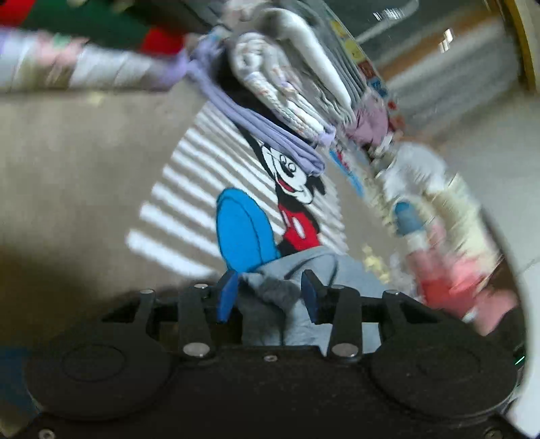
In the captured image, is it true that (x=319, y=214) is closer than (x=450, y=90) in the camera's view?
Yes

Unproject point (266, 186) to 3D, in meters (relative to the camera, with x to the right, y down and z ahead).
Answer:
(-0.006, -0.037, 0.293)

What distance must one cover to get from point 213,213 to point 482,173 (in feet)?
6.438

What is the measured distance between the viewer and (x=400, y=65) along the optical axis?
1.360 m

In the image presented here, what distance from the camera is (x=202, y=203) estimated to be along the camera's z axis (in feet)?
0.641

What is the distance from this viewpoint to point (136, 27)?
12.3cm

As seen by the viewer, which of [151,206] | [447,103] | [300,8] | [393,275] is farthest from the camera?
[447,103]

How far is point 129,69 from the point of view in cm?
15.4

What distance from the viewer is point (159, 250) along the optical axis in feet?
0.472

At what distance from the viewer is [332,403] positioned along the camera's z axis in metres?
0.043

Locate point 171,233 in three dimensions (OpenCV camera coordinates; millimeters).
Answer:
(-66, 10, 157)

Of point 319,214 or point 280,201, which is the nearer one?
point 280,201

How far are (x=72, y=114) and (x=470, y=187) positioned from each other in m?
2.002

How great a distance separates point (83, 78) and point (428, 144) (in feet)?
6.414

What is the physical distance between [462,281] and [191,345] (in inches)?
40.31

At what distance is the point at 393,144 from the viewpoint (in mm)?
1384

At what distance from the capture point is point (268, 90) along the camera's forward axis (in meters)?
0.305

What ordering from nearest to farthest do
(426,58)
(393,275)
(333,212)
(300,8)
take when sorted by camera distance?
1. (300,8)
2. (333,212)
3. (393,275)
4. (426,58)

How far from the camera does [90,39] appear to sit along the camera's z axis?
10.4 centimetres

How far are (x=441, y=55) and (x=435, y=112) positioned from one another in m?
0.464

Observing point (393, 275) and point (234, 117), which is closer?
point (234, 117)

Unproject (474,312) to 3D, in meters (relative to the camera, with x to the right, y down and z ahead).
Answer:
(0.830, 0.386, 0.723)

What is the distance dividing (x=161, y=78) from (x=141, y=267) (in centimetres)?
17.1
